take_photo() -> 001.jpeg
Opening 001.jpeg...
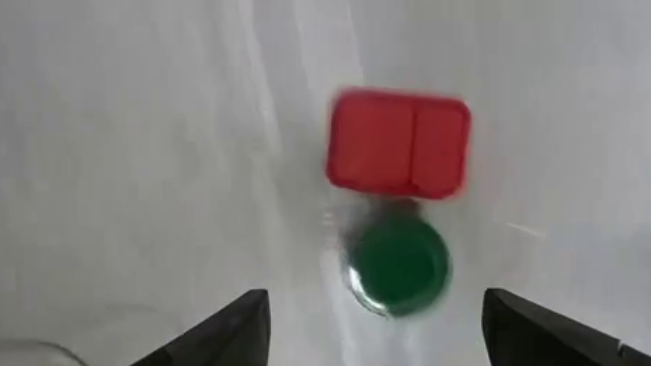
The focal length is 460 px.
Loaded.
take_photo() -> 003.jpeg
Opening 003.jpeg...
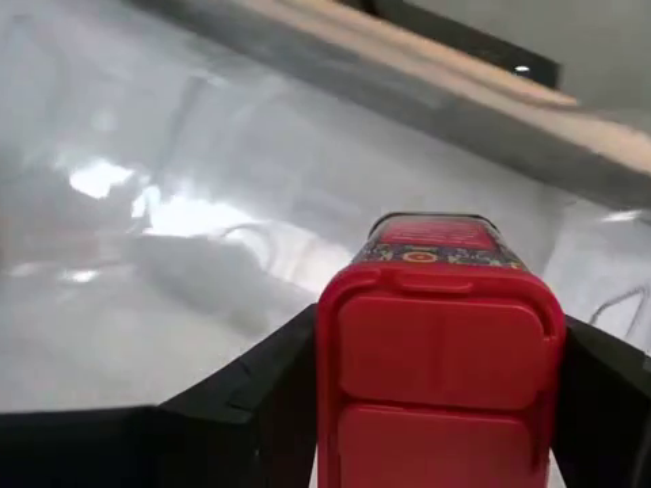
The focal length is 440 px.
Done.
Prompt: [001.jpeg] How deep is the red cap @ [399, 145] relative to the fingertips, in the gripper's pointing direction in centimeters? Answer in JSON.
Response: {"value_cm": 11.6}

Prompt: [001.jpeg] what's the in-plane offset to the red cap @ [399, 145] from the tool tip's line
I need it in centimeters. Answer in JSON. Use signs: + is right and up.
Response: {"right_cm": 1.9, "up_cm": 1.8}

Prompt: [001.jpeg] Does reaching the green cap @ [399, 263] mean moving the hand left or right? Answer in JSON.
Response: {"value": "right"}

